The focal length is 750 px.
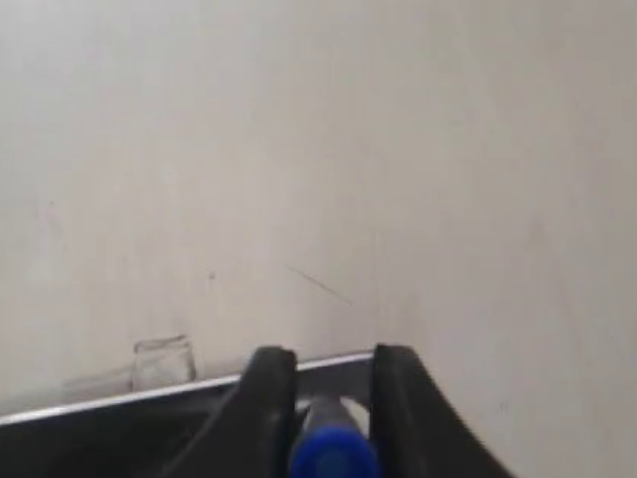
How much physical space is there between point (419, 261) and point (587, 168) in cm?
8.0

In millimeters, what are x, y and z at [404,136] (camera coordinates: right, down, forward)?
(32, -38, 277)

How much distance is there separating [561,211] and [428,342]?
0.243 ft

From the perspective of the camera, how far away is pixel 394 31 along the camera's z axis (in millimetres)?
284

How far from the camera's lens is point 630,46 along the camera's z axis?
0.305 metres

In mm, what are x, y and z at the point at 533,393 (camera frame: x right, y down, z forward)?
(76, 54, 267)

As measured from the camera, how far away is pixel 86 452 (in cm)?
15.5

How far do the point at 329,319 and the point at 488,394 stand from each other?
6.2 cm

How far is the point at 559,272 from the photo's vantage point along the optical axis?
278 mm

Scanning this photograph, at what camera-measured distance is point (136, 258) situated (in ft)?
0.814

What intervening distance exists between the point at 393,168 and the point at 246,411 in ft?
0.616

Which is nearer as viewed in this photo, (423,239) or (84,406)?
(84,406)

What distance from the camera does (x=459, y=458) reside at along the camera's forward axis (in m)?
0.085

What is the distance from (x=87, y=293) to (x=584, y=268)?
17.7cm

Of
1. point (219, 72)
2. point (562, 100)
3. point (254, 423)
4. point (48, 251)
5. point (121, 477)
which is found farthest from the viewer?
point (562, 100)

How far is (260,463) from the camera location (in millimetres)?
84

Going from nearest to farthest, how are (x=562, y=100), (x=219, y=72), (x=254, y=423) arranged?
(x=254, y=423)
(x=219, y=72)
(x=562, y=100)

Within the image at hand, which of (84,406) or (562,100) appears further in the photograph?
(562,100)

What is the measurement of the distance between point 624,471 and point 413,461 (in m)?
0.215

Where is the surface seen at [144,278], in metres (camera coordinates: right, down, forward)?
(-0.056, 0.013, 0.247)

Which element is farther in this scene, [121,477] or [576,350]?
[576,350]

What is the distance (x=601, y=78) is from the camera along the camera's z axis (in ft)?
0.981

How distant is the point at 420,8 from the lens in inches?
11.36
